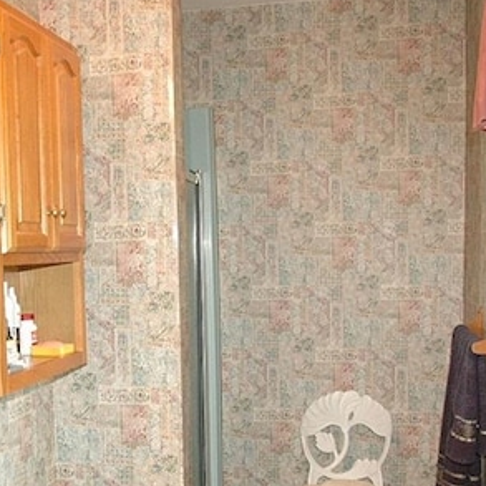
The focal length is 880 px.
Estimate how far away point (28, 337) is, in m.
2.448
